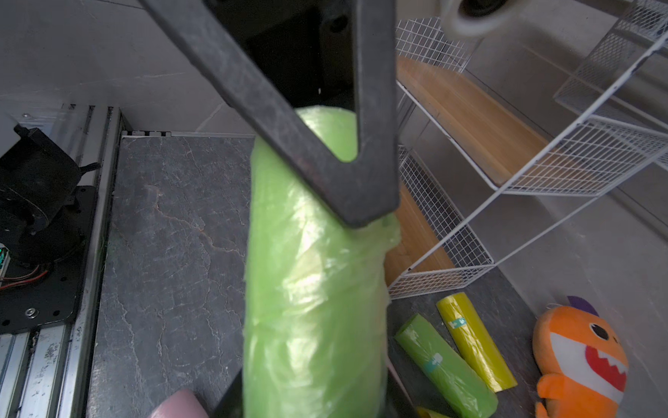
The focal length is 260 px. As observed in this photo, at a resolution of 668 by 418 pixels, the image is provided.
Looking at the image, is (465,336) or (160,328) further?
(465,336)

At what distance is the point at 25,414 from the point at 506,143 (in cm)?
55.6

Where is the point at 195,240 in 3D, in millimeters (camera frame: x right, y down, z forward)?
(-213, 46, 375)

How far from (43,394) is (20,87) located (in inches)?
18.97

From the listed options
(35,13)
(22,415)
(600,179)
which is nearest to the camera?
(22,415)

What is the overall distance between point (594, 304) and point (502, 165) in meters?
0.403

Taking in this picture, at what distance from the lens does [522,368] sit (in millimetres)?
434

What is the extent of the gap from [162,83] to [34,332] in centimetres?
43.5

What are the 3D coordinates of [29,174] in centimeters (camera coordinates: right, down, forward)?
(-28.2, -3.0, 21.9)

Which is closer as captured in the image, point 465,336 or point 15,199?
point 15,199

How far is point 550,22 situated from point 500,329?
526 mm

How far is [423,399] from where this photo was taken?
1.158 ft

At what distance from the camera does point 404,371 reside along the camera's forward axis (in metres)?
0.368

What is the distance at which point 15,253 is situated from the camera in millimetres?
256

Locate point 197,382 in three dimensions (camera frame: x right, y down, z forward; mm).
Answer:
(-155, 183, 274)

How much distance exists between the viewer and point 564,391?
1.251 ft

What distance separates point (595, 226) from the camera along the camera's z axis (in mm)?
466

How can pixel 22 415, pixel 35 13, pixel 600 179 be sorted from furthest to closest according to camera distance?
1. pixel 35 13
2. pixel 600 179
3. pixel 22 415

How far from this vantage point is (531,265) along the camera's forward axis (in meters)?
0.546

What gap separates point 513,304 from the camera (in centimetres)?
51.7

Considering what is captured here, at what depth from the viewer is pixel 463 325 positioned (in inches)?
15.88

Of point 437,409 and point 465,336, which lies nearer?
point 437,409

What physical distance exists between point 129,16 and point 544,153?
602mm
